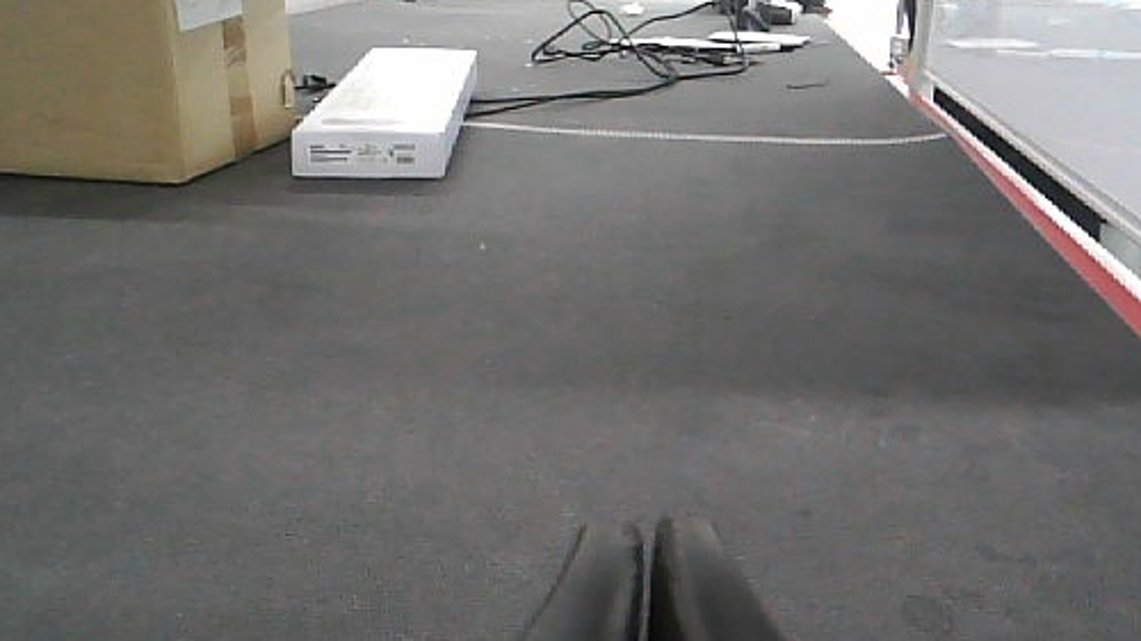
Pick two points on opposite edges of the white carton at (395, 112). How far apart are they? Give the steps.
True size ~ 14.9 cm
Edges: (311, 112), (464, 112)
Apparent size = 464 - 311 = 153 px
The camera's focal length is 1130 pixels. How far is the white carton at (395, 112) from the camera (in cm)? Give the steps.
Depth = focal length * true size / apparent size = 1130 * 14.9 / 153 = 110.0 cm
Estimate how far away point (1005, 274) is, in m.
0.823
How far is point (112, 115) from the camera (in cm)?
98.1
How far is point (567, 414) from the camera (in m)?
0.584
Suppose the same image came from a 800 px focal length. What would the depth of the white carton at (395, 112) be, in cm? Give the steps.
Depth = focal length * true size / apparent size = 800 * 14.9 / 153 = 77.9 cm
